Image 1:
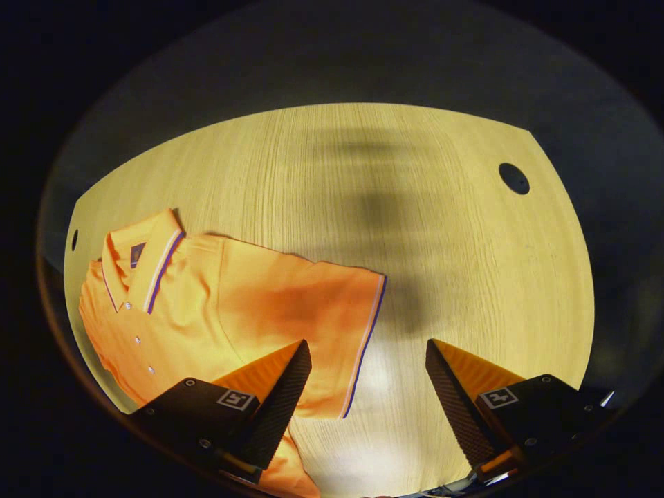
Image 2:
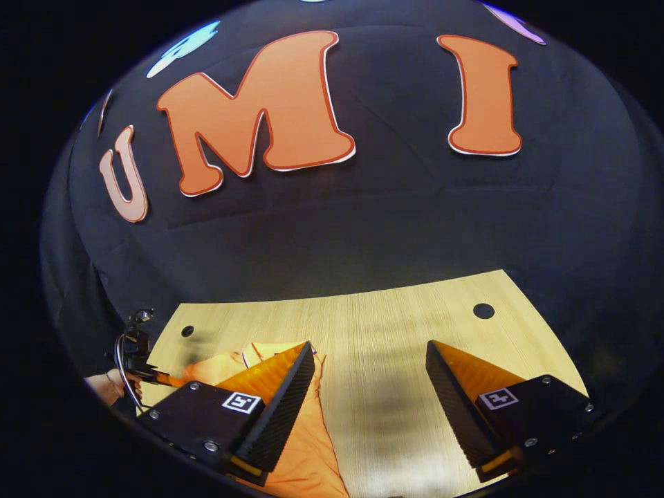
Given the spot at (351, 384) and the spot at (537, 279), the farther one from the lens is the spot at (537, 279).
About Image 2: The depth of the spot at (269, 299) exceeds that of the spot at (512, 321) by 26.3 cm.
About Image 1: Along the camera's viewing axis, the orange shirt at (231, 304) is 18.1 cm out.
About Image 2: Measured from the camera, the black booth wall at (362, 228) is 44.2 cm away.
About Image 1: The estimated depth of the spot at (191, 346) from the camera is 17.0 cm.
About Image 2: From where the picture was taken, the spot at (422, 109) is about 26.7 cm away.
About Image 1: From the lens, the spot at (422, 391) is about 14.9 cm away.
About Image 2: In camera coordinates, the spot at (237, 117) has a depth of 29.3 cm.
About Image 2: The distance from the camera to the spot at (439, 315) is 45.0 cm.
